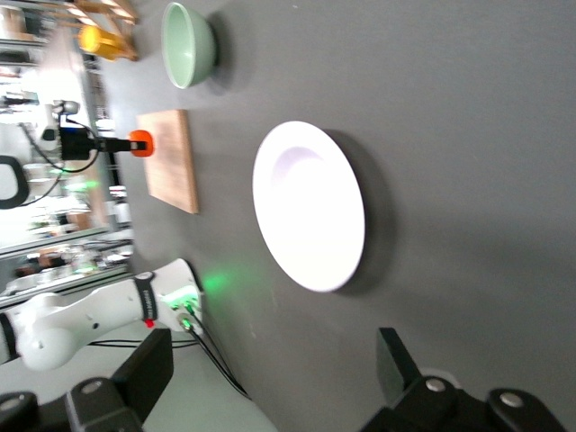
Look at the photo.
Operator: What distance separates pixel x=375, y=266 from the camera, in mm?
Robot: It's roughly 410 mm from the lens.
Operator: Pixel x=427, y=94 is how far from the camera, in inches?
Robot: Around 12.4 in.
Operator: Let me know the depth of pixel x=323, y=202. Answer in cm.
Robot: Maybe 44.3 cm.
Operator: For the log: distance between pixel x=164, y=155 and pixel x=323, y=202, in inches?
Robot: Around 23.7 in.
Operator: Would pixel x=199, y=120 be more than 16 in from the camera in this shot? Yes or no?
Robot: yes
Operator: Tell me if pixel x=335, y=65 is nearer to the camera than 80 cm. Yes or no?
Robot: yes
